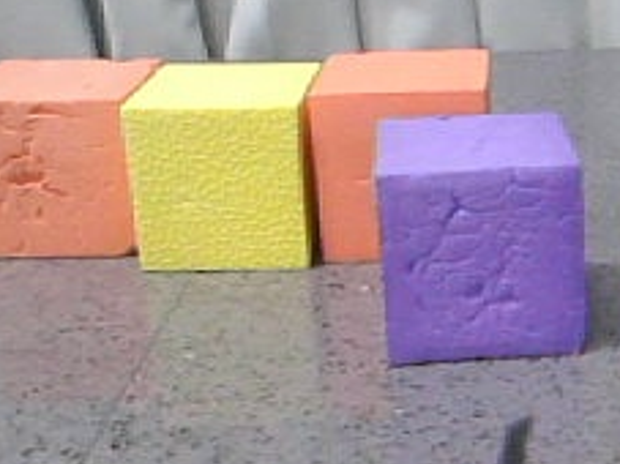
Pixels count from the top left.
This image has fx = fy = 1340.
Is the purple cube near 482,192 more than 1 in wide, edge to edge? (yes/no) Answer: yes
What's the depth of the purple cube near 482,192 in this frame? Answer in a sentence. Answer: I'd say 14.7 in.
